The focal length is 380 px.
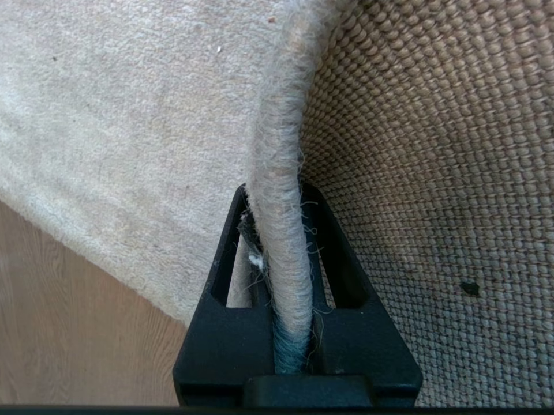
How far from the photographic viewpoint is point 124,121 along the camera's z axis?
12.01 inches

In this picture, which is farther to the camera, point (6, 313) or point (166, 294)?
point (6, 313)

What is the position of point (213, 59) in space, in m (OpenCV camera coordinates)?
(-0.042, -0.098, 0.245)

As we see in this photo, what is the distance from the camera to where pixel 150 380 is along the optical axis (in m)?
0.480

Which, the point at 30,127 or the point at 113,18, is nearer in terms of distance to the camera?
the point at 113,18

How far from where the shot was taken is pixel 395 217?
199 millimetres

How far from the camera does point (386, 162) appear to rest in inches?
7.86

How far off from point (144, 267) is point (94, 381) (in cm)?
33.4

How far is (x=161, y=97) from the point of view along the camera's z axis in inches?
10.95

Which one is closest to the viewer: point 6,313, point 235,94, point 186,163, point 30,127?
point 235,94

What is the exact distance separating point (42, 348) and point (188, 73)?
0.604 metres

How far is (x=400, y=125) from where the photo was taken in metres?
0.189

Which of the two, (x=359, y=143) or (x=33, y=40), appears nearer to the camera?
(x=359, y=143)

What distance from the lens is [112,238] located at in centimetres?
37.6

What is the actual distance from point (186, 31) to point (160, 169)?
111mm

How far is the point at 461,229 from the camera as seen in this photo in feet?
0.607

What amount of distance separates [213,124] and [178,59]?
0.051m

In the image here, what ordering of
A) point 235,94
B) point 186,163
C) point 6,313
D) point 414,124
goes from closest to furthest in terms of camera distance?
point 414,124, point 235,94, point 186,163, point 6,313

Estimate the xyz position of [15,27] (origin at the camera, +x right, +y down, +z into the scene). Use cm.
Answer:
(-23.9, -16.5, 32.3)

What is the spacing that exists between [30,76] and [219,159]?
0.726ft

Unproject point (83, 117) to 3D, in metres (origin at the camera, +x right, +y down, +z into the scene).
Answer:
(-0.176, -0.082, 0.326)

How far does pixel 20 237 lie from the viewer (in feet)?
1.616

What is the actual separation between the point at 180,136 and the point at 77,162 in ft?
0.468
